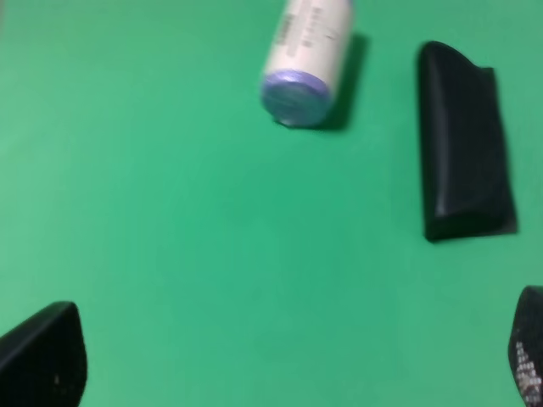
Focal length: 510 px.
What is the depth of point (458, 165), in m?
0.38
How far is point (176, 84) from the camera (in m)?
0.49
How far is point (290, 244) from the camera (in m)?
0.40
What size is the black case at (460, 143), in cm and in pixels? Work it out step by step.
Physical size ≈ 15.7 cm
Edge pixels: (449, 46), (471, 235)
Size in the image = √((471 - 449)² + (235 - 46)²) = 190 px
